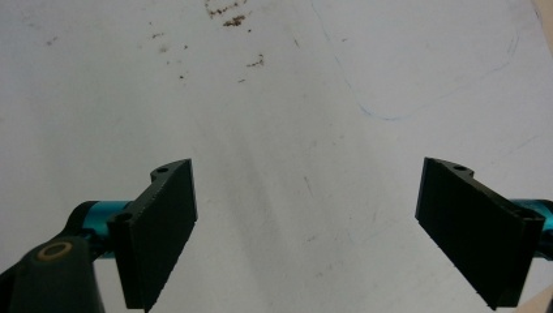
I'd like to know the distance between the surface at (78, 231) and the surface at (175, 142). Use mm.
about 130 mm
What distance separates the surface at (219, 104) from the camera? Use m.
about 0.201 m
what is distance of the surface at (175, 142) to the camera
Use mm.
about 194 mm
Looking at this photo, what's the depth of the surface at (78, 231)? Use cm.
about 6.9 cm
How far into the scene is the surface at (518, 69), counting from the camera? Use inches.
about 10.2 in
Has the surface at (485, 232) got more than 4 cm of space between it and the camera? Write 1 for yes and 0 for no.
1
